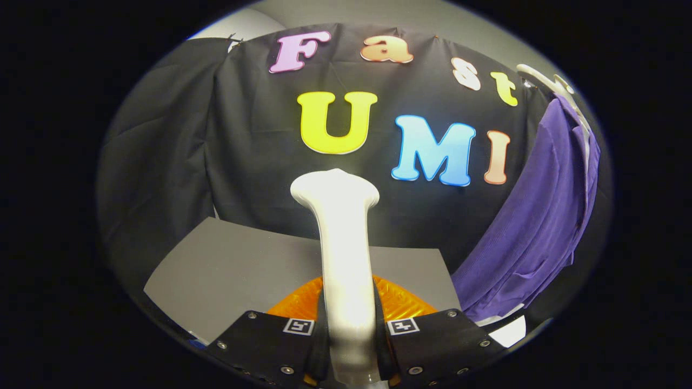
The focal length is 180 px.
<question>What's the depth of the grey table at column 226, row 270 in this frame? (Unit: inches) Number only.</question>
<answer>9.5</answer>
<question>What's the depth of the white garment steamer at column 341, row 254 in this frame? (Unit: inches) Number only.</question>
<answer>4.6</answer>
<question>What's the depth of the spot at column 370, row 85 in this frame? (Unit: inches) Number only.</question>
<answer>22.3</answer>
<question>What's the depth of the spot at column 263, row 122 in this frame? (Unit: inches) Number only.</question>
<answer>24.3</answer>
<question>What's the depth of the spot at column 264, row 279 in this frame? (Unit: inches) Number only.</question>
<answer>9.6</answer>
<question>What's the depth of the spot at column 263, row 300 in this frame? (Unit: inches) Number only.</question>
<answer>8.1</answer>
